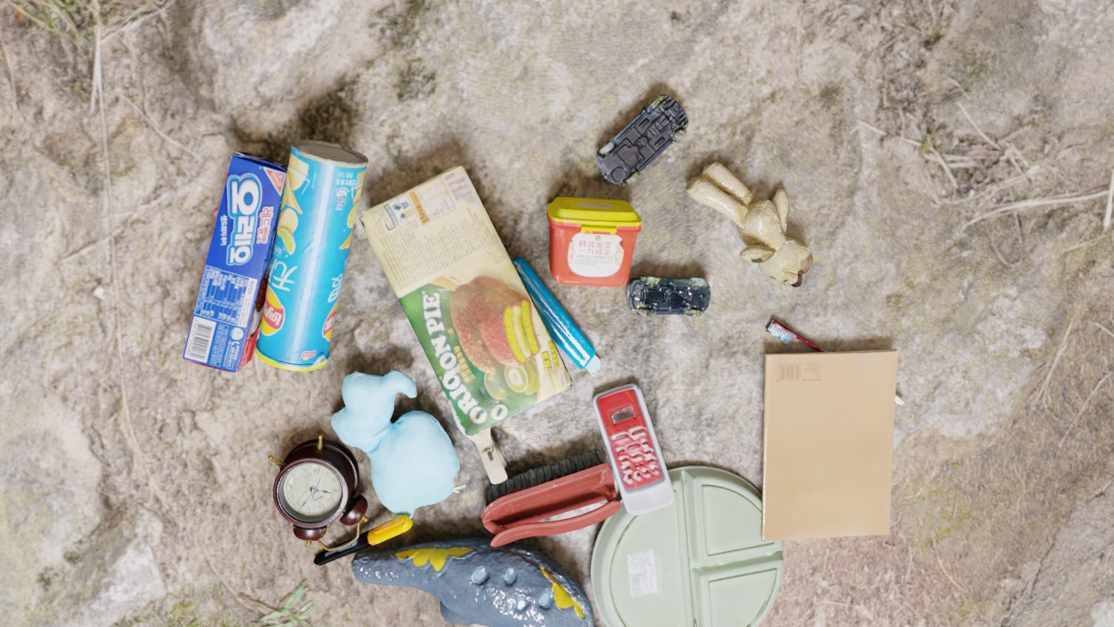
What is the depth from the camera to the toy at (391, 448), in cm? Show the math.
Opposite edges: (352, 372), (436, 503)
Real size across the view ≈ 16.1 cm
Size in the image = sqrt((436 - 352)^2 + (503 - 372)^2) = 156 px
Focal length ≈ 800 px
Distance from the camera = focal length * real size / size in the image = 800 * 16.1 / 156 = 82.6 cm
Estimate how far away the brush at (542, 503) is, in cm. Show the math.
Opposite edges: (482, 522), (614, 479)
Real size across the view ≈ 14.6 cm
Size in the image = sqrt((614 - 482)^2 + (522 - 479)^2) = 139 px
Distance from the camera = focal length * real size / size in the image = 800 * 14.6 / 139 = 84.0 cm
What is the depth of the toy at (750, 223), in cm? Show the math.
Opposite edges: (704, 166), (802, 280)
Real size across the view ≈ 15.6 cm
Size in the image = sqrt((802 - 704)^2 + (280 - 166)^2) = 150 px
Distance from the camera = focal length * real size / size in the image = 800 * 15.6 / 150 = 83.2 cm
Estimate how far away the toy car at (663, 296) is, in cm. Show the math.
Opposite edges: (626, 296), (710, 296)
Real size across the view ≈ 8.8 cm
Size in the image = 710 - 626 = 84 px
Distance from the camera = focal length * real size / size in the image = 800 * 8.8 / 84 = 83.8 cm
